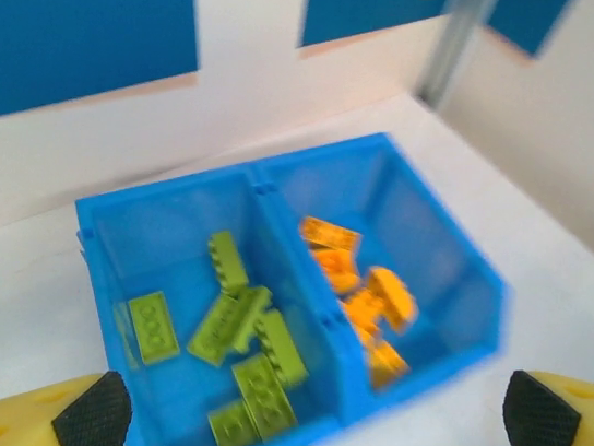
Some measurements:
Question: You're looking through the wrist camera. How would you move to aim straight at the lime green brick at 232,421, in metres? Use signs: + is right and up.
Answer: -0.065, -0.214

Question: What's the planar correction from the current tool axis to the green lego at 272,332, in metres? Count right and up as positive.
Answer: -0.036, -0.174

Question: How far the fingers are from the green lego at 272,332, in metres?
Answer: 0.298

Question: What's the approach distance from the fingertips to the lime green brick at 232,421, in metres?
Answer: 0.176

